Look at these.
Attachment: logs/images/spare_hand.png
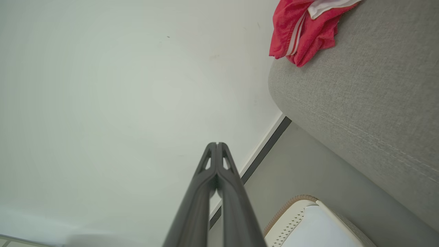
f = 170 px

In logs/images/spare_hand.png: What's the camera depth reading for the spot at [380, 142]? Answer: Estimated at 16.2 centimeters.
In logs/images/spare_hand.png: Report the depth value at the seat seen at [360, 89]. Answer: I'd estimate 17.9 centimeters.
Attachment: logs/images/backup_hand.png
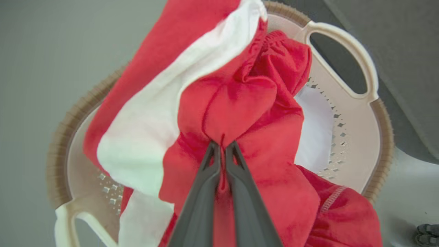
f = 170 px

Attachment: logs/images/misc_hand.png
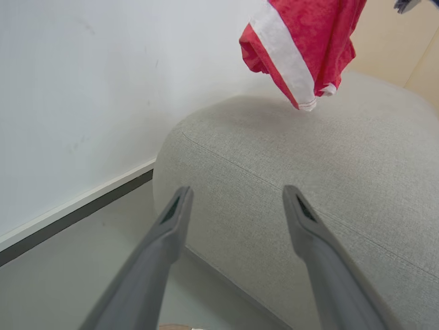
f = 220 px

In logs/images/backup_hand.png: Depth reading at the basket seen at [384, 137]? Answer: Roughly 17.5 centimeters from the viewpoint.
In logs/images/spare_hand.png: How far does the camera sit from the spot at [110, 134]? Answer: Estimated at 66.9 centimeters.
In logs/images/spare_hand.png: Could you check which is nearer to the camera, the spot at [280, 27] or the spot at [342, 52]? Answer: It's the spot at [342, 52].
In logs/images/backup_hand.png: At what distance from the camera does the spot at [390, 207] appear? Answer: Looks like 31.6 centimeters.
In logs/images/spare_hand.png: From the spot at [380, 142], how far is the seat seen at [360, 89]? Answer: My estimate is 6.1 centimeters.
